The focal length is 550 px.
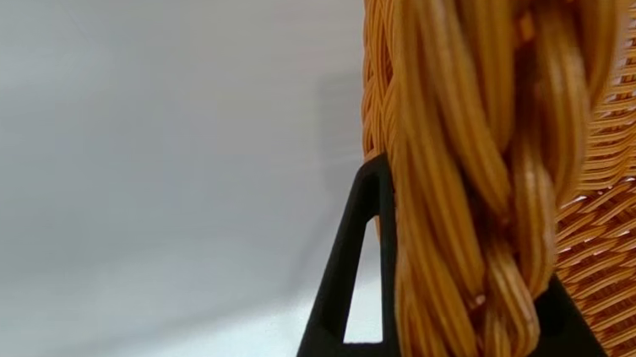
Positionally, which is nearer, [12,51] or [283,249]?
[12,51]

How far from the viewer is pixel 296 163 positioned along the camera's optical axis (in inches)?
8.51

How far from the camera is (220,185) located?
0.207 metres

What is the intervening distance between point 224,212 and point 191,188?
17 millimetres

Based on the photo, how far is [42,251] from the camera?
193 millimetres

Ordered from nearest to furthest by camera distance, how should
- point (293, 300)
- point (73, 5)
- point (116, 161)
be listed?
point (73, 5) → point (116, 161) → point (293, 300)

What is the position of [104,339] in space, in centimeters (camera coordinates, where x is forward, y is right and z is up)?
(22.2, -8.2, -6.3)

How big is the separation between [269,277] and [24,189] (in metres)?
0.101

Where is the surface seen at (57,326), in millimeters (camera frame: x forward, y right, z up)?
(210, -94, -54)

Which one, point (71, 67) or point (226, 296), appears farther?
point (226, 296)

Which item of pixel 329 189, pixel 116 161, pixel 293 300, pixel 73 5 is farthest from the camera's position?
pixel 293 300

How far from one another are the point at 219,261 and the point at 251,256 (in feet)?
0.044

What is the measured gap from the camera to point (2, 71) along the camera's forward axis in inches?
6.34

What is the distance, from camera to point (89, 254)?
20.1 cm

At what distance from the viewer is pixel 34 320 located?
205 millimetres

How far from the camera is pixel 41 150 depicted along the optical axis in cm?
17.6

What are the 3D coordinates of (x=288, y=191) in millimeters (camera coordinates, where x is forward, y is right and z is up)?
(221, -11, -5)

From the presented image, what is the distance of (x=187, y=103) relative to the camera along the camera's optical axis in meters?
0.187

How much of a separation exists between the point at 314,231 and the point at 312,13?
9.4cm

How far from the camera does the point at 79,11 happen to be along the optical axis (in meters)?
0.160

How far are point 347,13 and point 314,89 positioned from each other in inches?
1.15

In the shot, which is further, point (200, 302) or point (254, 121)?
point (200, 302)

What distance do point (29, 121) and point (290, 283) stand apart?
12.3cm
